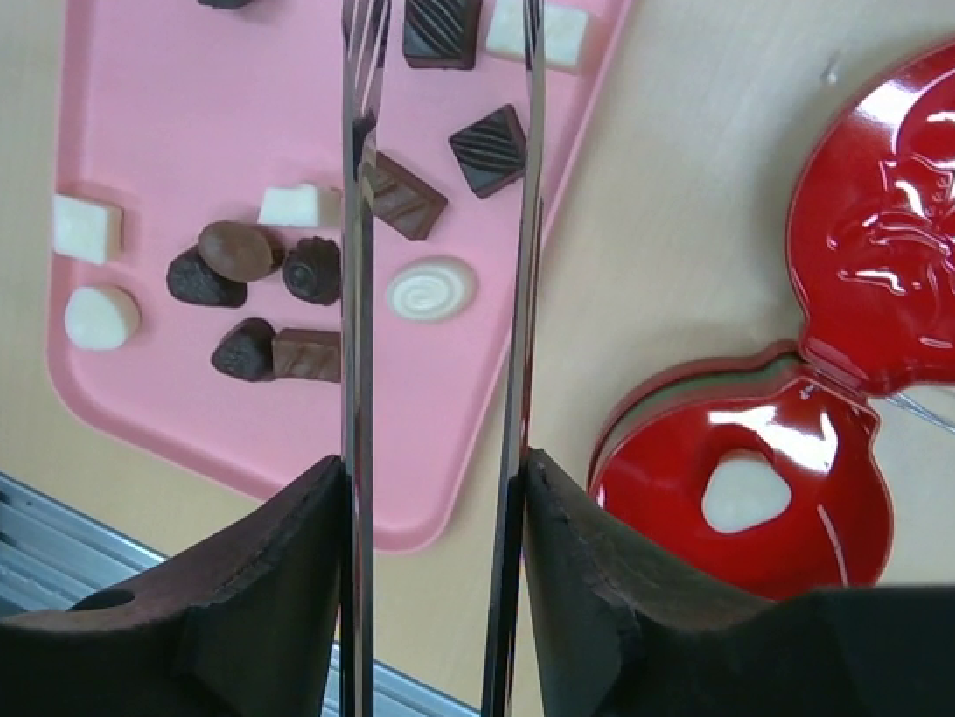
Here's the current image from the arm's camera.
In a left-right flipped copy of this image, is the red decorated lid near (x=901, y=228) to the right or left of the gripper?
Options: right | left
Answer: left
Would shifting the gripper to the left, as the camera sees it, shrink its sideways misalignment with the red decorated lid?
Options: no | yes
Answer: no
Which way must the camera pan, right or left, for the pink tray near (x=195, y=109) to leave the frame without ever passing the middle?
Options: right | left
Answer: right
